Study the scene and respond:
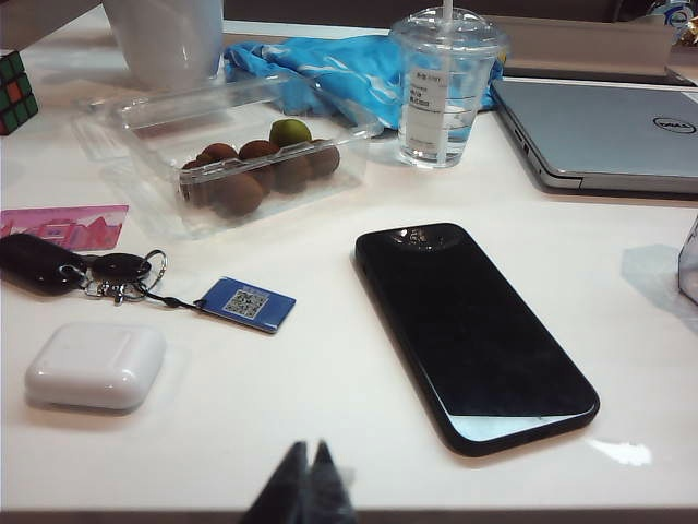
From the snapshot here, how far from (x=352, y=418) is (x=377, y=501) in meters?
0.041

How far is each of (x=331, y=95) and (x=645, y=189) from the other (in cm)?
28.5

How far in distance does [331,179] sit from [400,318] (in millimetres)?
155

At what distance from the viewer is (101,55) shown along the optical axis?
2.131ft

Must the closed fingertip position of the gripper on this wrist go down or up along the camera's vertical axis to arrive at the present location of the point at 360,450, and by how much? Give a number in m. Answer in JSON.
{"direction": "down", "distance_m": 0.047}

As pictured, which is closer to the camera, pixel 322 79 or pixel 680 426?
pixel 680 426

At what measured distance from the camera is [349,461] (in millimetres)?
223

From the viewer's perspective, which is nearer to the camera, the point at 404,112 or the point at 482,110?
the point at 404,112

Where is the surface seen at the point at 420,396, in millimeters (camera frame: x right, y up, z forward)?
(32, -68, 252)

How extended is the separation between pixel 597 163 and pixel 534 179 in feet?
0.166

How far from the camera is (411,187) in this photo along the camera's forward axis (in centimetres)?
41.9

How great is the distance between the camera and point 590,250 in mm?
359

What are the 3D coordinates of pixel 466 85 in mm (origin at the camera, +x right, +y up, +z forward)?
(87, 143, 399)

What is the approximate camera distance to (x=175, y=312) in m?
0.290

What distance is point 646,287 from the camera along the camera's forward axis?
0.329 meters

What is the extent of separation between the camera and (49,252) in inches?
12.03

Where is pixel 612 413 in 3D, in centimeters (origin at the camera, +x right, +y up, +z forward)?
(12.8, -7.5, 25.0)

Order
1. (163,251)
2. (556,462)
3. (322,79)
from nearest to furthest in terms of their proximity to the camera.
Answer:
(556,462) < (163,251) < (322,79)

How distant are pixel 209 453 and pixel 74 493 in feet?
0.179

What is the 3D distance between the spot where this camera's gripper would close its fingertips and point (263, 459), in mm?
140

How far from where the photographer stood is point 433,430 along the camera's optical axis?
0.237 meters

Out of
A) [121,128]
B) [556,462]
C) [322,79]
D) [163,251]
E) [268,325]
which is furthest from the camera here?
[322,79]

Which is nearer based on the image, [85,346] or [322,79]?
[85,346]

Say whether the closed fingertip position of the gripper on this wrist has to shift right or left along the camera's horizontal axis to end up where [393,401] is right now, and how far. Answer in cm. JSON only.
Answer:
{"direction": "right", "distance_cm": 2.7}

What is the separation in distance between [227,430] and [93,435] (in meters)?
0.060

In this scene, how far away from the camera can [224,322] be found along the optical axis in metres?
0.285

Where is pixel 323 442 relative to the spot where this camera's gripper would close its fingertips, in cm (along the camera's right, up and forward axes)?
(-0.7, -4.5, 13.5)
